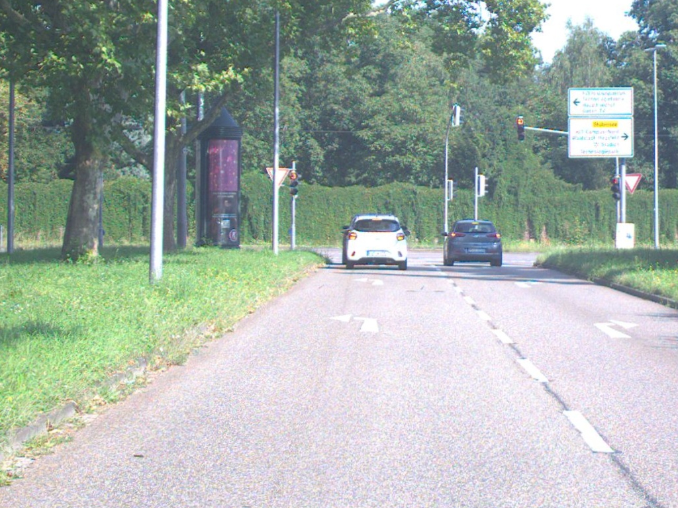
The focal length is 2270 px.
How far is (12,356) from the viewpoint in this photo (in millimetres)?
17057

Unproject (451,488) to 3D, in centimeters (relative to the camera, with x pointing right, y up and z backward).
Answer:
(62, -128, -1243)

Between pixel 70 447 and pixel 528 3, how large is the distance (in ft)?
179

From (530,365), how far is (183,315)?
13.2ft

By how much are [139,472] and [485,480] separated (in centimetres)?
196

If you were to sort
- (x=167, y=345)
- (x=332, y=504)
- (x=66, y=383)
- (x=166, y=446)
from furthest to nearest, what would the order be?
(x=167, y=345) > (x=66, y=383) > (x=166, y=446) > (x=332, y=504)

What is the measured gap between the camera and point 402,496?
39.6 feet

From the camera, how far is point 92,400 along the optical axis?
1624cm

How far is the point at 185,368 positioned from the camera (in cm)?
2091

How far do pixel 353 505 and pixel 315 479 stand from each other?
3.47 ft

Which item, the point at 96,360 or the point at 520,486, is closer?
the point at 520,486

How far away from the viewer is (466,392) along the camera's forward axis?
61.2 ft

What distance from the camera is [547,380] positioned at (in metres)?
20.0

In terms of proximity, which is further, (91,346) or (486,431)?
(91,346)

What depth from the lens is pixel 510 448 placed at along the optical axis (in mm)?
14504

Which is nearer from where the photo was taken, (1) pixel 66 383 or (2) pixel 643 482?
(2) pixel 643 482

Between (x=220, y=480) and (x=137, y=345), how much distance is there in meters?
7.24

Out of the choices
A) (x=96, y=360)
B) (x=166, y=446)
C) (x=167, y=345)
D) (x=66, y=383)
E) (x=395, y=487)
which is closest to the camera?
(x=395, y=487)

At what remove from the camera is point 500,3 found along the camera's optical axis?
67566 millimetres

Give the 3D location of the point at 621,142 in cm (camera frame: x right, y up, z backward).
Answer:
(959, 376, -7676)

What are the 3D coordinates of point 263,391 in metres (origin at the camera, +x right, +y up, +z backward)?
(-0.62, -1.11, -18.61)

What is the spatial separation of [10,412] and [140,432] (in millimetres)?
1480

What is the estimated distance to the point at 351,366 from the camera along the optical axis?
2137cm
